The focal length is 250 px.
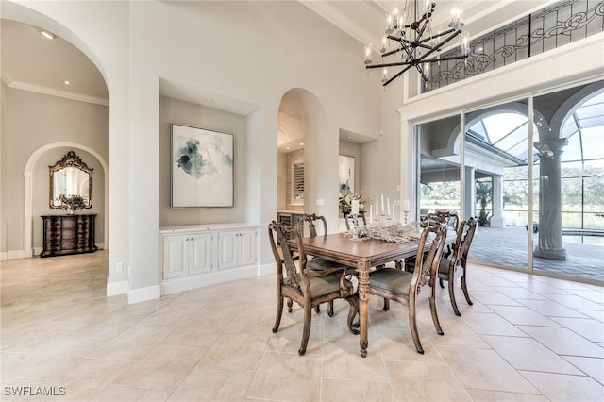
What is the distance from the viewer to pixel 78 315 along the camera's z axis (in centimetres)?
255

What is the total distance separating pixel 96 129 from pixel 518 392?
7.92 meters

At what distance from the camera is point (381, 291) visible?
2.17 m

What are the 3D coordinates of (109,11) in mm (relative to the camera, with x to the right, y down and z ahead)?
(-2379, -2344, 3078)

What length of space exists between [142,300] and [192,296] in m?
0.55

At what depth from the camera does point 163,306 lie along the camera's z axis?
111 inches

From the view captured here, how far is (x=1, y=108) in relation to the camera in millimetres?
4613

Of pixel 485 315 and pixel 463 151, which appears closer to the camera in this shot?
pixel 485 315

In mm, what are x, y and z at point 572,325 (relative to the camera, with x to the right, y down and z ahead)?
(2575, 1182, 2367)

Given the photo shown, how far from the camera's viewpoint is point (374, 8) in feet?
15.5

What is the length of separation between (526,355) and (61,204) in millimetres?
8033

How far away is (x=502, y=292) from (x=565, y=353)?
1.41 metres

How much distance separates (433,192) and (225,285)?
4.58 m

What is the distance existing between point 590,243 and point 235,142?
5.62m

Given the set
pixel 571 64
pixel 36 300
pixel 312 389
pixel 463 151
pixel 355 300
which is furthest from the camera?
pixel 463 151

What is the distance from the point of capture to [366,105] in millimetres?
5551

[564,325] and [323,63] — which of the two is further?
[323,63]

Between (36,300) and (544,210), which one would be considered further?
(544,210)

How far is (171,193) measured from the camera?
11.8 feet

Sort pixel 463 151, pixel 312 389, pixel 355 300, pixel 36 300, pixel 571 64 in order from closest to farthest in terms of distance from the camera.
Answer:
pixel 312 389
pixel 355 300
pixel 36 300
pixel 571 64
pixel 463 151

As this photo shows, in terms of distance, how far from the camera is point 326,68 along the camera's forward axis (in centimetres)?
474

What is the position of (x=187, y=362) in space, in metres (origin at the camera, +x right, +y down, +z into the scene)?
(-0.84, 1.18, 1.82)

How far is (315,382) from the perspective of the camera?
1.62 meters
